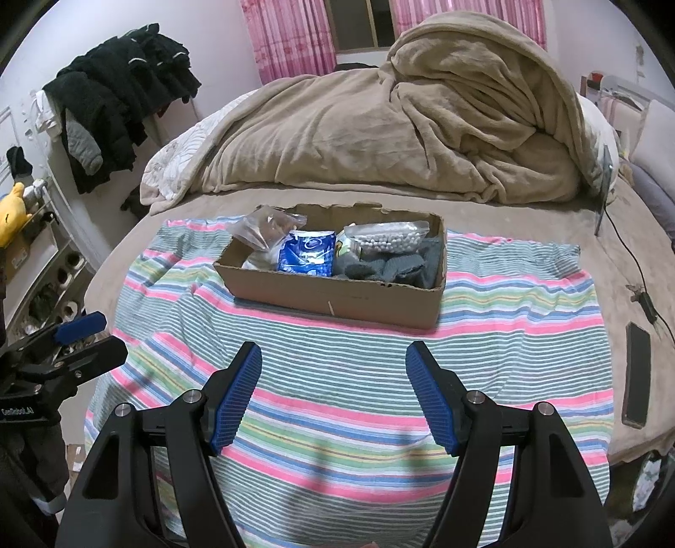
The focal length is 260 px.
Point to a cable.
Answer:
[641,271]

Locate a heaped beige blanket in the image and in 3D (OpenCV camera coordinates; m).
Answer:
(401, 126), at (0.130, -0.289, 0.429)

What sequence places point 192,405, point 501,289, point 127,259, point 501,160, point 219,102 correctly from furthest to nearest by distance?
1. point 219,102
2. point 127,259
3. point 501,160
4. point 501,289
5. point 192,405

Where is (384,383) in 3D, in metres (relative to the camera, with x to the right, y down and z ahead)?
(0.049, 0.104, 0.234)

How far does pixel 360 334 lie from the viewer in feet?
0.881

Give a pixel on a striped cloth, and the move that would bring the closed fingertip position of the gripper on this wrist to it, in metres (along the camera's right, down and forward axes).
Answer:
(379,370), offset (0.044, 0.056, 0.113)

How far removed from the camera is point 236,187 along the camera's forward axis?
60.6 centimetres

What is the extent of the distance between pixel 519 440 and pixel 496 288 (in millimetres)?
260

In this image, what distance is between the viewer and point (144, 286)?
378mm

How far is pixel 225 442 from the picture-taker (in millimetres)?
67

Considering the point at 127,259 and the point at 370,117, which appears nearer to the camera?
the point at 370,117

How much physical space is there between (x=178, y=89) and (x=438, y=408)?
199.2 centimetres

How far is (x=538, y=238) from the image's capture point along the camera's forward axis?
360 mm

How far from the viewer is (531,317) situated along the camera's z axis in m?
0.234

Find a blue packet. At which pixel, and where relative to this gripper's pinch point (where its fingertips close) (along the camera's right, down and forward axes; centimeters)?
(305, 257), offset (-3.2, -5.7, 15.3)

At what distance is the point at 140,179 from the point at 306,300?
197.2cm

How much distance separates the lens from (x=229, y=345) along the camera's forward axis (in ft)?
0.940

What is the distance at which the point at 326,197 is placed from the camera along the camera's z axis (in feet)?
1.696

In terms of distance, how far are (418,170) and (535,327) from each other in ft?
1.130

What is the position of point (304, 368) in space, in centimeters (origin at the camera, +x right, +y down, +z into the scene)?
(-3.0, 9.5, 25.5)

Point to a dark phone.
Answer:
[637,374]

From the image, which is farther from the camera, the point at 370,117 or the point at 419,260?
the point at 370,117

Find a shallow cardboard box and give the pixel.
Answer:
(337, 298)
